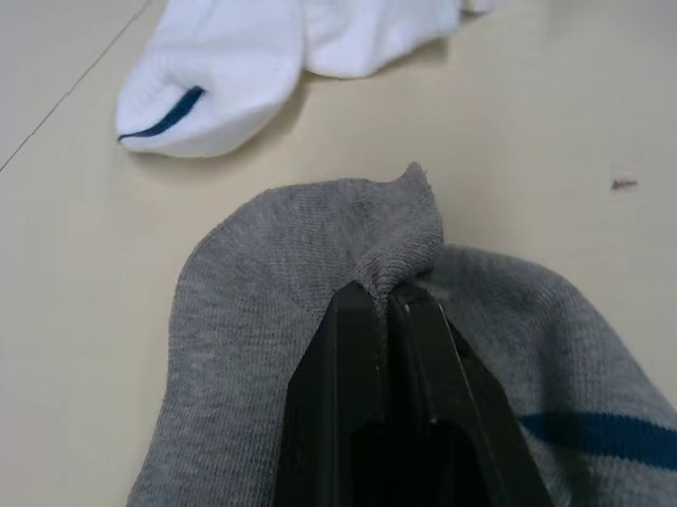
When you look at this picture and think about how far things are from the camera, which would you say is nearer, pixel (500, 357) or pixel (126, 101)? pixel (500, 357)
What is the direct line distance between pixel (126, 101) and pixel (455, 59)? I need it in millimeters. around 131 mm
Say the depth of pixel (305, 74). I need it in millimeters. around 171 mm
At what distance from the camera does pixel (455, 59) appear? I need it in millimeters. around 160 mm
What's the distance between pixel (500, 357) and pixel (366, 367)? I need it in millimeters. around 40 mm
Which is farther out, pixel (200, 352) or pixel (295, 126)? pixel (295, 126)
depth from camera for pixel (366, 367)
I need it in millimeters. around 63 mm
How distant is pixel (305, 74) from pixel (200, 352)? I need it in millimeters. around 123 mm
